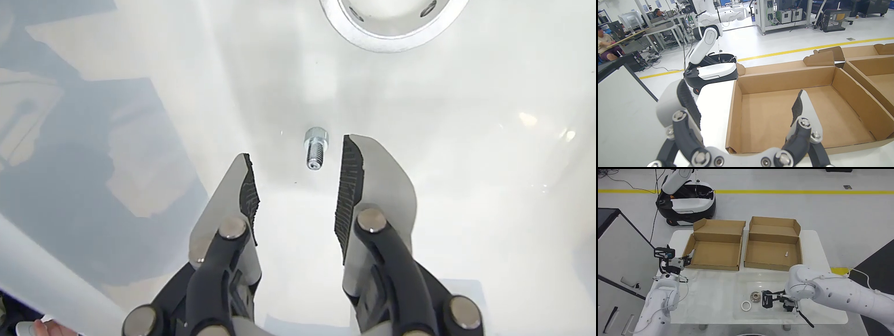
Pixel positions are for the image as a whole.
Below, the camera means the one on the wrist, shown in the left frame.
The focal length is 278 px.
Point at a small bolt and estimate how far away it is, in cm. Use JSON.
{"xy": [314, 148], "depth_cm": 13.6}
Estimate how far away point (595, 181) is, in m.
0.14
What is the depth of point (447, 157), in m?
0.14
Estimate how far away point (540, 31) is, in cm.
9.8
